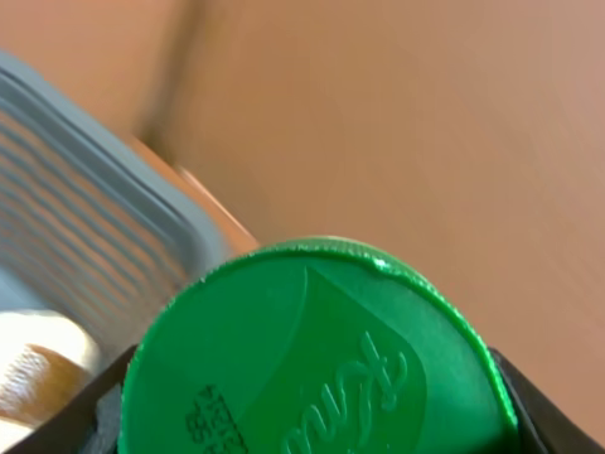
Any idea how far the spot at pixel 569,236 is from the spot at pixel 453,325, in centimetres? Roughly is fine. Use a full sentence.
Between the spot at pixel 569,236 and the spot at pixel 453,325, the distance is 52 cm.

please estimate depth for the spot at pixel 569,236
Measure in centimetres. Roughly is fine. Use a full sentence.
Seen from the camera, the spot at pixel 569,236 lies at a depth of 50 cm.

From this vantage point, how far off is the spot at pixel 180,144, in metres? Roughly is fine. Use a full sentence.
Relative to the camera, the spot at pixel 180,144 sits at a depth of 0.77 m.

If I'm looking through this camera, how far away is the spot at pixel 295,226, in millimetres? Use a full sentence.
The range from the camera to the spot at pixel 295,226 is 705 mm.

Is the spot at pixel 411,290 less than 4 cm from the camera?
No

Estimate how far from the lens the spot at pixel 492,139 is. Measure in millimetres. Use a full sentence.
Seen from the camera, the spot at pixel 492,139 lies at a depth of 498 mm.

